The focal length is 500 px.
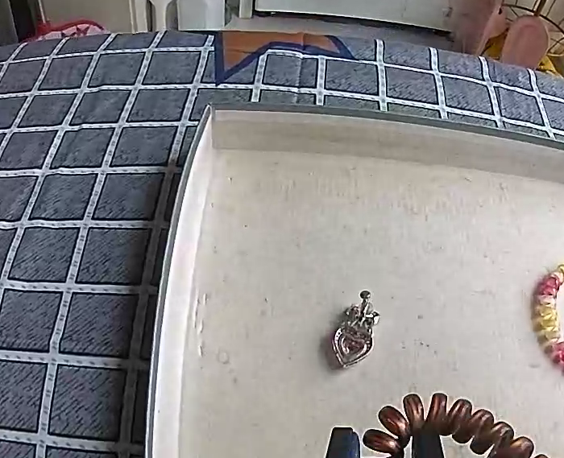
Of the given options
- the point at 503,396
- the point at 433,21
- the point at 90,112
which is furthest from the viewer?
the point at 433,21

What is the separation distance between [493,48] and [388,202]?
3.842ft

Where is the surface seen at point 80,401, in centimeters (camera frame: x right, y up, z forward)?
(-9.8, -7.5, 21.0)

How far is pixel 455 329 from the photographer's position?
23.0cm

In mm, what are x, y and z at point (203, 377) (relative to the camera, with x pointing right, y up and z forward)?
(-37, -65, 216)

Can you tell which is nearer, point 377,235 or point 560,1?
point 377,235

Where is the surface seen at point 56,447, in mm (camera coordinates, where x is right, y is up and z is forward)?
(-108, -93, 196)

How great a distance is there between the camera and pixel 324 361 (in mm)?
220

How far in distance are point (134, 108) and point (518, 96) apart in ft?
0.931

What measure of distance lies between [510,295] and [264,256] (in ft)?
0.431

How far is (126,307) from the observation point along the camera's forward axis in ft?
0.781

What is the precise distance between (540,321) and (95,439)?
0.229 metres

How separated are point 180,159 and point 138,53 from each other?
0.403ft

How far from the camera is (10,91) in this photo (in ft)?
1.113

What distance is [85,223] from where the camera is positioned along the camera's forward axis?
26.8cm

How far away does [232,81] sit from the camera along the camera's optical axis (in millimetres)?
340

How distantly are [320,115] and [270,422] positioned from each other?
0.547ft

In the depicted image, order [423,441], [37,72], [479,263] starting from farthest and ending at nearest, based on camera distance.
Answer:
[37,72], [479,263], [423,441]

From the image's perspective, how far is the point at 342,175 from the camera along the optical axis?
0.946 feet

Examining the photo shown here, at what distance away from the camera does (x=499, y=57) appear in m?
1.209

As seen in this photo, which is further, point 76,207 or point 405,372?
point 76,207

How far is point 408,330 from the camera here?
22.9 cm

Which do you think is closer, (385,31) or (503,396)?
(503,396)
